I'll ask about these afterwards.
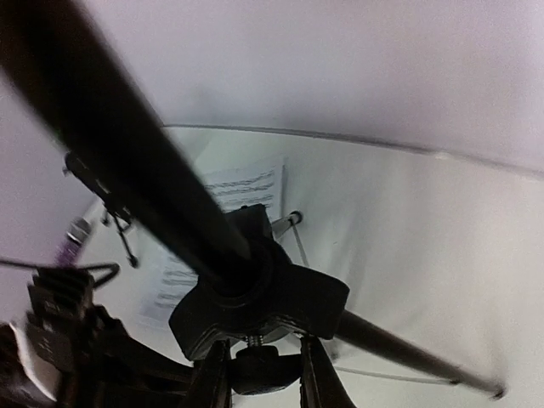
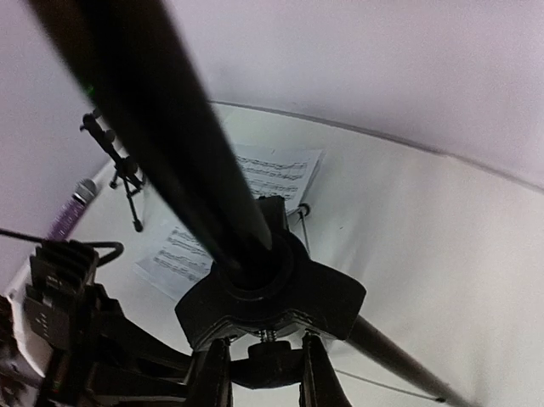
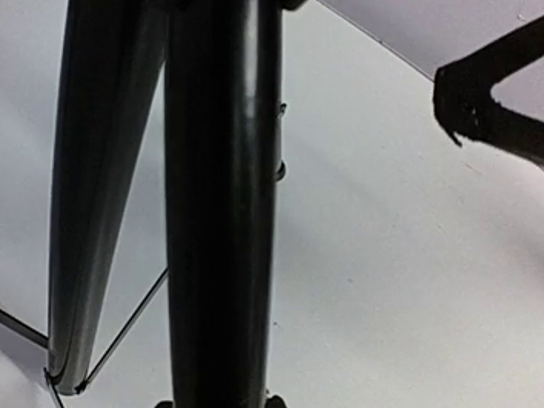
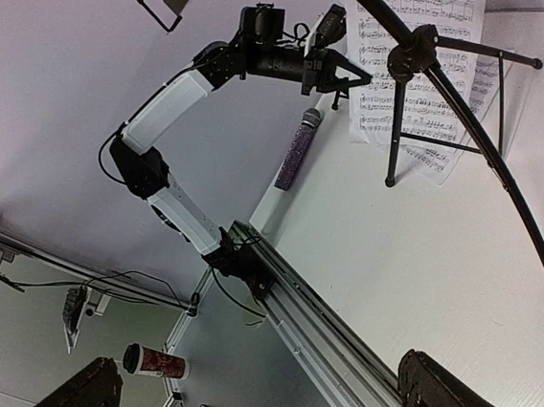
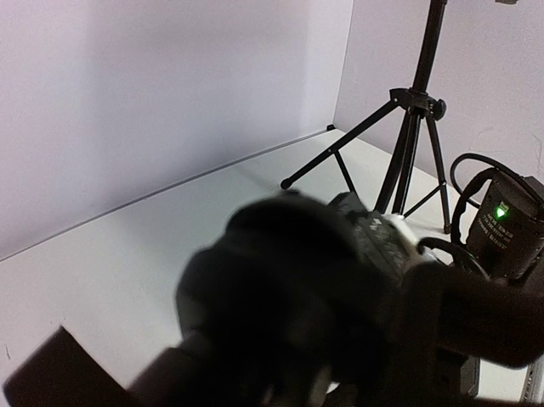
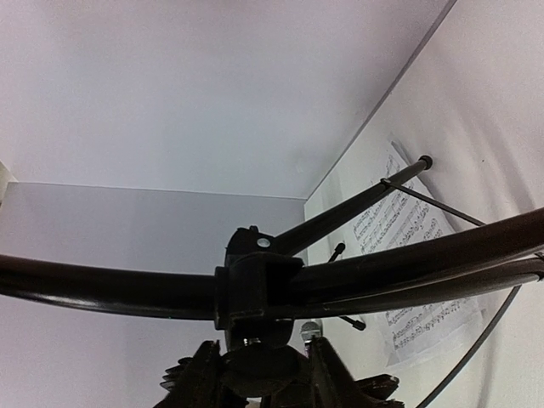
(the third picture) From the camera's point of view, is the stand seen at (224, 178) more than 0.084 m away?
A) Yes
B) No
B
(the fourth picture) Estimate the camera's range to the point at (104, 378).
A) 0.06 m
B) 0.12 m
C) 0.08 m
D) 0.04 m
C
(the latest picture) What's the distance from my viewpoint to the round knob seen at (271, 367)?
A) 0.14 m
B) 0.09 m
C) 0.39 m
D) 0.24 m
B
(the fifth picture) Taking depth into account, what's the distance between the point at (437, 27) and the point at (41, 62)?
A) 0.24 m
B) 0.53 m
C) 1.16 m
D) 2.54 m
B
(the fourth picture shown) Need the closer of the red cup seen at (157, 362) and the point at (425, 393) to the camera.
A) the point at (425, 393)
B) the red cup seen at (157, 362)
A
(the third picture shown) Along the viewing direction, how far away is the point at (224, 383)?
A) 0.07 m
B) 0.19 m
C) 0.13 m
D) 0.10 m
A
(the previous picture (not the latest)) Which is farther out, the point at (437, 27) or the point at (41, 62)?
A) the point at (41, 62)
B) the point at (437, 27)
A
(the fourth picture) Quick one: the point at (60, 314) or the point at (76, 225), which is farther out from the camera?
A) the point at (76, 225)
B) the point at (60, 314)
B
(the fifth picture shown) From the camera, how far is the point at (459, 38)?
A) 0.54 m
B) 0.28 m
A
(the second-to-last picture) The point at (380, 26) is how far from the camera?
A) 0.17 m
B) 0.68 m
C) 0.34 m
B
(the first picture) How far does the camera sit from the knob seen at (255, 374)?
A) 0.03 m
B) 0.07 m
B
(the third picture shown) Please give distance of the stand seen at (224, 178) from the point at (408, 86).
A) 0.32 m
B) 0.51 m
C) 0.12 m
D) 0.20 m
B
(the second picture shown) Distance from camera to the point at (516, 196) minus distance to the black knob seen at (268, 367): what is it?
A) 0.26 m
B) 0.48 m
A
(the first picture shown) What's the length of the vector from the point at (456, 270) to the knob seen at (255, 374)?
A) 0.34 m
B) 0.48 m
A
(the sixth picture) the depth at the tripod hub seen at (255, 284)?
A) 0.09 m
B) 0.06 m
A
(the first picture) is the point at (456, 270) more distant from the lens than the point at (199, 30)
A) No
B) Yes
A
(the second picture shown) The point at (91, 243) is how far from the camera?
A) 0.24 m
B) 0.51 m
B
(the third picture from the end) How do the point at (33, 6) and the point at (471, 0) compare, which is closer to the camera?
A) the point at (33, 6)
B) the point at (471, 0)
B
